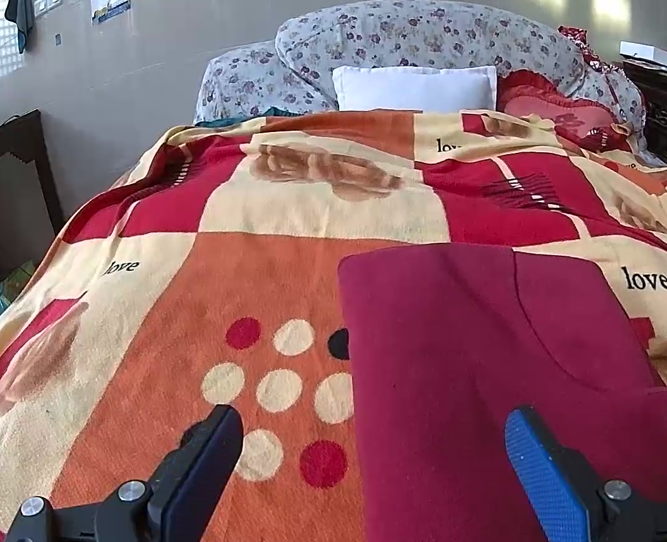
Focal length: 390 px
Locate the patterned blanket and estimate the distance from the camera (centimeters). 226,270, 35cm
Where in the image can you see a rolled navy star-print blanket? no rolled navy star-print blanket visible
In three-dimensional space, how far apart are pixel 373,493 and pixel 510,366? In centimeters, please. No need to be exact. 10
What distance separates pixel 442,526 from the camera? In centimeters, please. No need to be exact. 13
